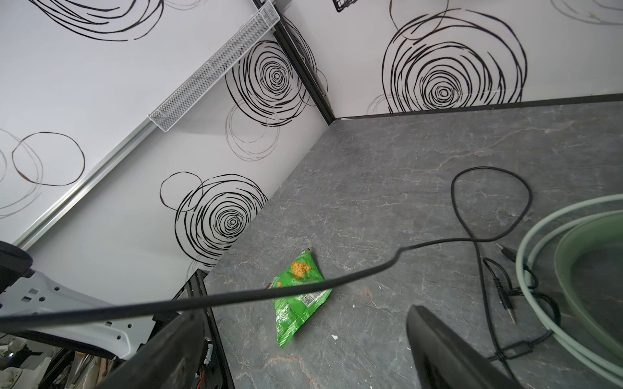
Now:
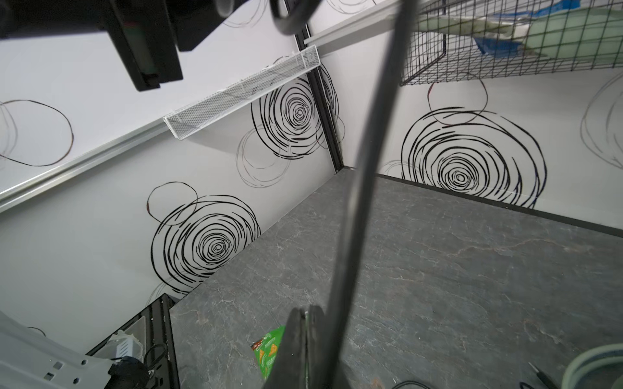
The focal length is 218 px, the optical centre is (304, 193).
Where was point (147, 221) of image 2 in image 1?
[165, 212]
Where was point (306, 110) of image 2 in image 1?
[282, 71]
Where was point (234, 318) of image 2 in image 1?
[251, 273]
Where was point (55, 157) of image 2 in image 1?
[76, 174]
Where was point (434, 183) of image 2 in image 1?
[420, 107]
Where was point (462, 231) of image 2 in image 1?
[444, 145]
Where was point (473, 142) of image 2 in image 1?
[447, 49]
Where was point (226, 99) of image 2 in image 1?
[199, 83]
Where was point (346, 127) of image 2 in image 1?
[327, 78]
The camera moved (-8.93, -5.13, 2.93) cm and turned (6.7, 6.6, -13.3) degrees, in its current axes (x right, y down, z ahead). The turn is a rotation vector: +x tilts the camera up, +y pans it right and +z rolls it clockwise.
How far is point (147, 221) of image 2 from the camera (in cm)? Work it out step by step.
In image 1: (165, 212)
Lens distortion: small
Without the rotation = (165, 212) rotated by (-6.7, -6.6, 13.3) degrees = (122, 202)
Shift in x = 122 - 147 = -25 px
Pixels from centre = 122 - 304 = -182 px
Depth = (focal length * move right - pixels from centre * move ahead) / shift = (218 * (-8.93) - (-182) * 2.93) / (-25) = (-1946.74 - (-533.26)) / (-25) = -1413.48 / (-25) = 56.5 cm
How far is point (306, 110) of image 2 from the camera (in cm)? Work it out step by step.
In image 1: (282, 71)
Lens distortion: small, but non-square pixels can throw off triangulation
Depth ≈ 77.9 cm
